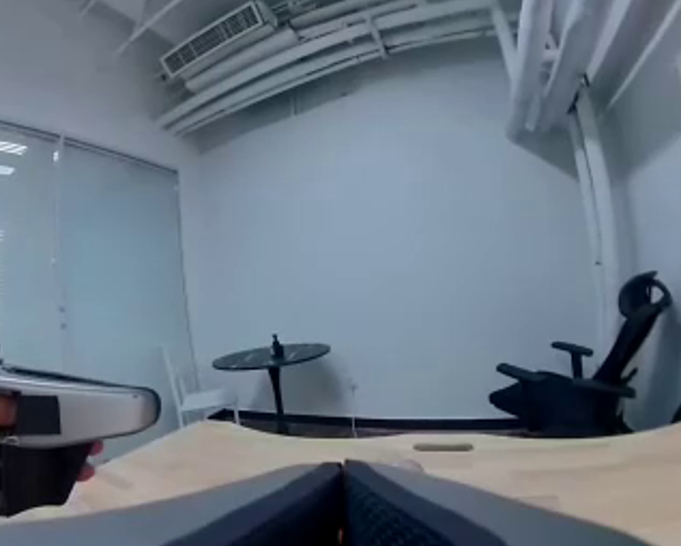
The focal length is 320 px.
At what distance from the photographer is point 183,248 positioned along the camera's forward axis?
2.600 meters

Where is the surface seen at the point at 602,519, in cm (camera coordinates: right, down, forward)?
(33.3, 30.2, 27.4)

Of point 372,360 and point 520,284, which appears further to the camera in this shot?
point 372,360

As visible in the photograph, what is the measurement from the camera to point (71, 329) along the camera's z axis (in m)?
1.705

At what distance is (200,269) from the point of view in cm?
273.2

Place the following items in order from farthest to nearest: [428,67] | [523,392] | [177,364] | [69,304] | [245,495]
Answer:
[177,364], [428,67], [69,304], [523,392], [245,495]

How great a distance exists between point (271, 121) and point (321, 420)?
2.455 metres

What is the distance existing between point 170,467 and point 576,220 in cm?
229.4

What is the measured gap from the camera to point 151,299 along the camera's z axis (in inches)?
90.36

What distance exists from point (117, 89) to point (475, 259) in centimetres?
293.3

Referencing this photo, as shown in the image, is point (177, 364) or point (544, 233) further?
point (177, 364)

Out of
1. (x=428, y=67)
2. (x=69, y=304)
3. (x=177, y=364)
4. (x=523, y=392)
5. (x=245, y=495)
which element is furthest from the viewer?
(x=177, y=364)

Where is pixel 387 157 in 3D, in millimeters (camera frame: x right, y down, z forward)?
(330, -810, 2229)

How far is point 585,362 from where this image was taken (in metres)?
1.526

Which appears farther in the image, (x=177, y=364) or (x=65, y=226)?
(x=177, y=364)

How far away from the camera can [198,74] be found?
2145 mm

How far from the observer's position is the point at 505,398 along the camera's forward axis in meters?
1.391

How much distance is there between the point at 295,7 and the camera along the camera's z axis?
194.5 cm

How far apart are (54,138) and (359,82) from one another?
220.1 centimetres

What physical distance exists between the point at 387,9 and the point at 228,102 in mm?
1324

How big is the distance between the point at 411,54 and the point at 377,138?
731 millimetres

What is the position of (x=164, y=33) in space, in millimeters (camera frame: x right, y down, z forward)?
(-1338, -1868, 2049)

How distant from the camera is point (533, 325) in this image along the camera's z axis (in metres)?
1.826
